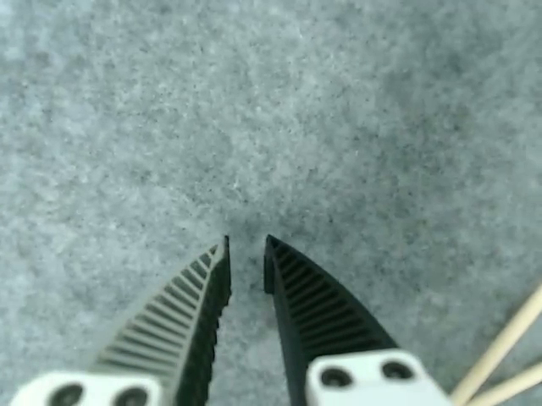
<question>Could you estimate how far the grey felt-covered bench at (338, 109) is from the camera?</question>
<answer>4.9 inches</answer>
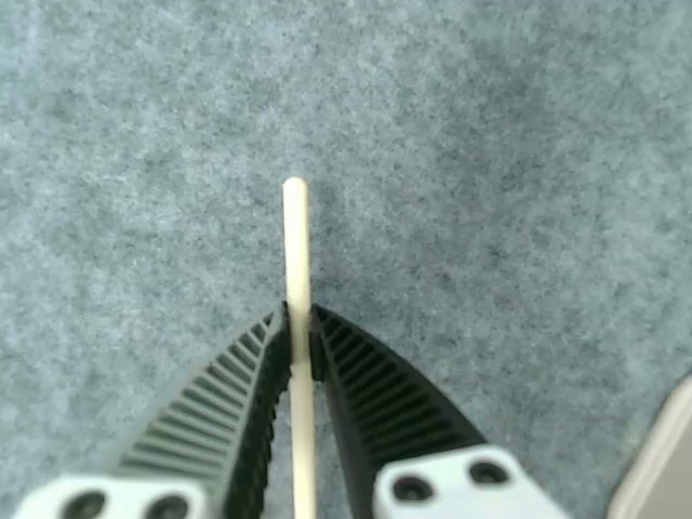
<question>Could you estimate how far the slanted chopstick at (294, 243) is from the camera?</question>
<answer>4.9 inches</answer>
